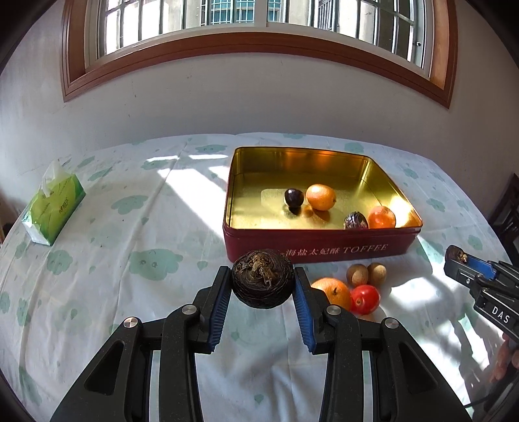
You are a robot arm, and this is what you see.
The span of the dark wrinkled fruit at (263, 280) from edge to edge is 3.4cm.
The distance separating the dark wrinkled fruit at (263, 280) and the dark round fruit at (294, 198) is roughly 17.0cm.
